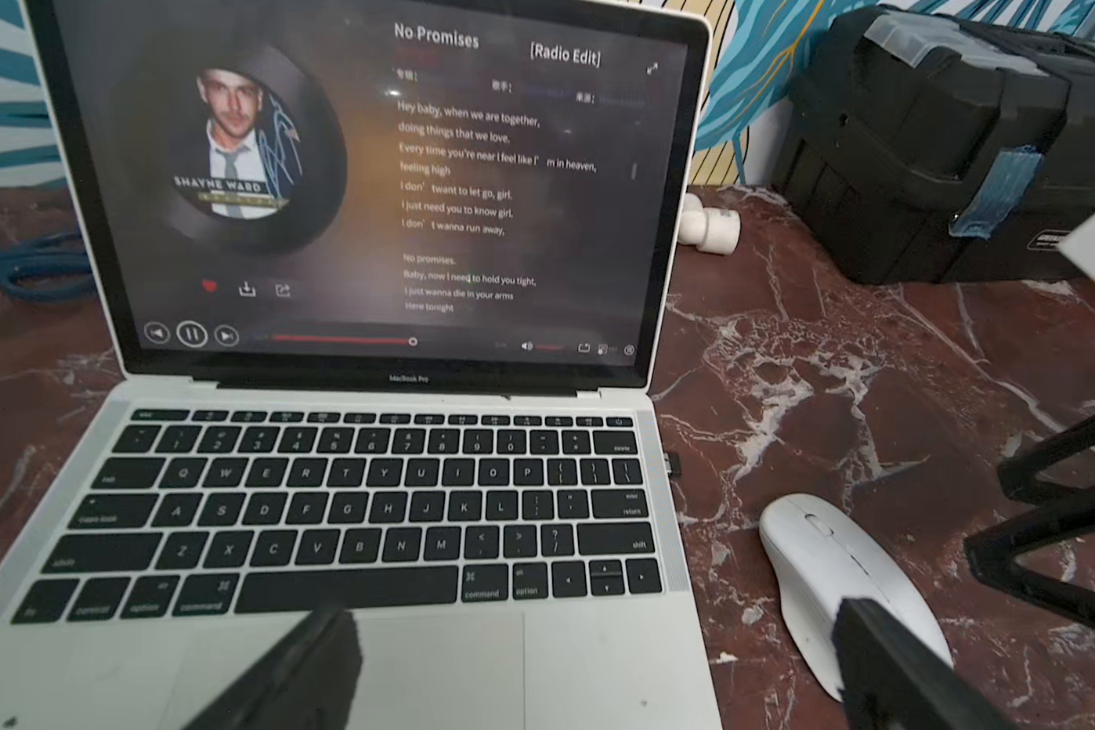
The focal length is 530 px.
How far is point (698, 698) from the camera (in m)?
0.233
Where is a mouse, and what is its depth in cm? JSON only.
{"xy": [827, 558], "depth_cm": 26.9}
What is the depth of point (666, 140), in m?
0.274
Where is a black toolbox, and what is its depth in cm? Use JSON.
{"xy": [921, 95], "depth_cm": 41.0}
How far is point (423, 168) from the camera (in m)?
0.266
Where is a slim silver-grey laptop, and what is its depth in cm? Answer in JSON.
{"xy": [378, 157], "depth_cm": 26.1}
